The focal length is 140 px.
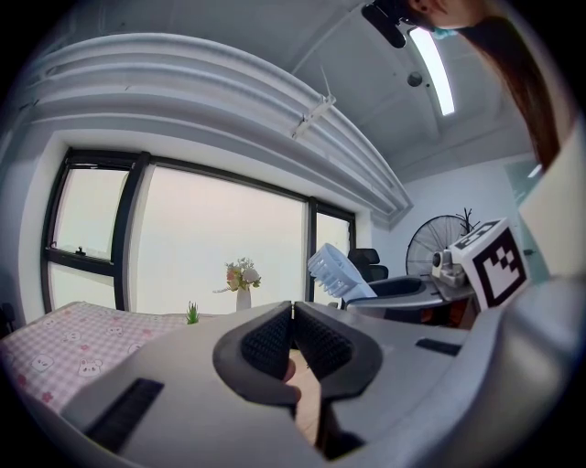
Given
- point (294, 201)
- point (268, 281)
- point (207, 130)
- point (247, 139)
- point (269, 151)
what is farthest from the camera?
point (294, 201)

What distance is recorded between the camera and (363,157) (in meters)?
1.179

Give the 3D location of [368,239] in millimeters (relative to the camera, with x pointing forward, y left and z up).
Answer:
(1862, -1100, -81)

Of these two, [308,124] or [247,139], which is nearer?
[308,124]

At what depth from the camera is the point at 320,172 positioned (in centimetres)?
133.4

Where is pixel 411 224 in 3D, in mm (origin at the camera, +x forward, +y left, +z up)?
(2084, -2183, 168)

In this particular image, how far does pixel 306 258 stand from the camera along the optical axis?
1.486 metres

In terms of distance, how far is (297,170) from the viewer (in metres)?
1.160

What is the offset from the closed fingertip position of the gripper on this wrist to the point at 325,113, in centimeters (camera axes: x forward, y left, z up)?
(61.3, -20.5, 83.8)

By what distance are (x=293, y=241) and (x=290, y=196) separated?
487 mm

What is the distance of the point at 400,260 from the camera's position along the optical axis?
2.187 meters

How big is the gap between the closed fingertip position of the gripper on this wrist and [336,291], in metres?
0.063

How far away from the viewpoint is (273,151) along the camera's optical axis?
1.034 meters

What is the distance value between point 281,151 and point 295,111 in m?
0.362

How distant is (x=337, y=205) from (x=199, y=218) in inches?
62.17

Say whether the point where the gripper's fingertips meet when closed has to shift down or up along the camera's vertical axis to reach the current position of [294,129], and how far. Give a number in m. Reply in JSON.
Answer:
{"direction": "up", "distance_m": 0.822}

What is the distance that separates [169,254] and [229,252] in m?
0.472

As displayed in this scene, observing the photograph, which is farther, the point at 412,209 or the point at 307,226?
the point at 412,209

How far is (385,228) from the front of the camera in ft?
7.427

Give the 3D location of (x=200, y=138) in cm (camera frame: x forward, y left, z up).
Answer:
(71.6, 62.3, 64.1)

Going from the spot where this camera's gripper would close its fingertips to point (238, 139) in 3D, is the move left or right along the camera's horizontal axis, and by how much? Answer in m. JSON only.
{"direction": "left", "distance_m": 0.413}

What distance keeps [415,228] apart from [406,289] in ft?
9.170

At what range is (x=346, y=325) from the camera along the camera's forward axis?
62mm

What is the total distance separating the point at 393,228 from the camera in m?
2.359

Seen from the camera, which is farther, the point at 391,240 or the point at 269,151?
the point at 391,240

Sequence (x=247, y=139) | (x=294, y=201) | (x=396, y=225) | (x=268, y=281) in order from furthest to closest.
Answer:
1. (x=396, y=225)
2. (x=294, y=201)
3. (x=268, y=281)
4. (x=247, y=139)

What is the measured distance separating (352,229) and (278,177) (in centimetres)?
141.4
